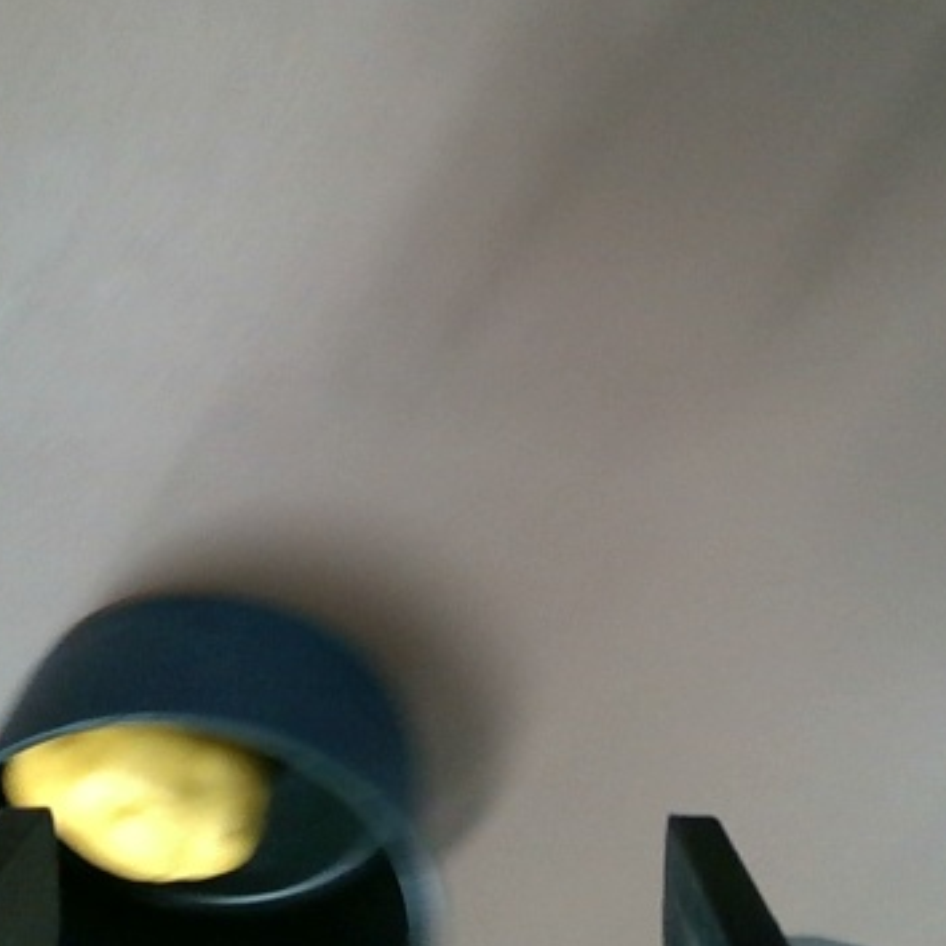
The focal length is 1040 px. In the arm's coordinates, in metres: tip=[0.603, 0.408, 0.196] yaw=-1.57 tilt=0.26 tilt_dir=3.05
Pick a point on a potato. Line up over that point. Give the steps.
Potato: at (137, 797)
Where the gripper would land: (412, 416)
Error right in the picture ≈ -0.092 m
Error up in the picture ≈ -0.117 m
Picture right, in the arm's axes = (cos(yaw), sin(yaw)) = (cos(-1.57), sin(-1.57)) = (0.001, -1.000)
Picture up, in the arm's axes = (-sin(yaw), cos(yaw)) = (1.000, 0.001)
Move = error right × picture right + error up × picture up = -0.092 × (0.001, -1.000) + (-0.117) × (1.000, 0.001) = (-0.117, 0.092) m
Goal = tip + move = (0.603, 0.408) + (-0.117, 0.092) = (0.486, 0.500) m
Distance to move = √((-0.117)² + 0.092²) = 0.149 m
Already lined up (within 0.02 m)? 0.149 ≥ 0.02, so no
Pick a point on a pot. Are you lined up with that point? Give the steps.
Pot: at (217, 666)
Where the gripper would land: (412, 416)
Error right in the picture ≈ -0.063 m
Error up in the picture ≈ -0.070 m
Picture right, in the arm's axes = (cos(yaw), sin(yaw)) = (cos(-1.57), sin(-1.57)) = (0.001, -1.000)
Picture up, in the arm's axes = (-sin(yaw), cos(yaw)) = (1.000, 0.001)
Move = error right × picture right + error up × picture up = -0.063 × (0.001, -1.000) + (-0.070) × (1.000, 0.001) = (-0.070, 0.063) m
Goal = tip + move = (0.603, 0.408) + (-0.070, 0.063) = (0.533, 0.471) m
Distance to move = √((-0.070)² + 0.063²) = 0.094 m
Lined up (within 0.02 m)? 0.094 ≥ 0.02, so no
